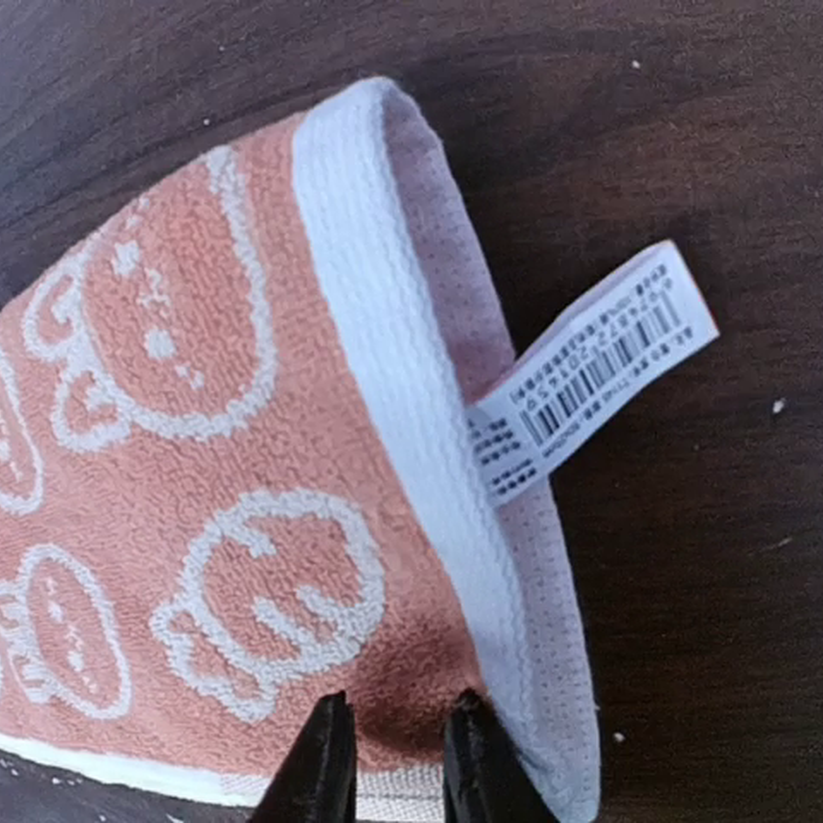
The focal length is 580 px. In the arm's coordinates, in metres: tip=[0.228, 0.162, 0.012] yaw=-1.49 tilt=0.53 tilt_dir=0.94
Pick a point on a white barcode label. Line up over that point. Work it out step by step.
White barcode label: pixel (643, 321)
Going straight down, the gripper lands at: (400, 719)
Error right in the picture ≈ 0.037 m
Error up in the picture ≈ 0.067 m
Picture right, in the arm's axes = (cos(yaw), sin(yaw)) = (cos(-1.49), sin(-1.49)) = (0.081, -0.997)
Picture up, in the arm's axes = (-sin(yaw), cos(yaw)) = (0.997, 0.081)
Move = error right × picture right + error up × picture up = 0.037 × (0.081, -0.997) + 0.067 × (0.997, 0.081) = (0.070, -0.031) m
Goal = tip + move = (0.228, 0.162) + (0.070, -0.031) = (0.298, 0.131) m
Distance to move = √(0.070² + (-0.031)²) = 0.077 m
Lined up before moving (within 0.02 m)? 0.077 ≥ 0.02, so no
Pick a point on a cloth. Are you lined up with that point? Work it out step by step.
Cloth: pixel (182, 506)
Going straight down, the gripper lands at: (400, 719)
Error right in the picture ≈ -0.042 m
Error up in the picture ≈ 0.037 m
Picture right, in the arm's axes = (cos(yaw), sin(yaw)) = (cos(-1.49), sin(-1.49)) = (0.081, -0.997)
Picture up, in the arm's axes = (-sin(yaw), cos(yaw)) = (0.997, 0.081)
Move = error right × picture right + error up × picture up = -0.042 × (0.081, -0.997) + 0.037 × (0.997, 0.081) = (0.033, 0.045) m
Goal = tip + move = (0.228, 0.162) + (0.033, 0.045) = (0.261, 0.207) m
Distance to move = √(0.033² + 0.045²) = 0.056 m
Lined up (within 0.02 m)? 0.056 ≥ 0.02, so no
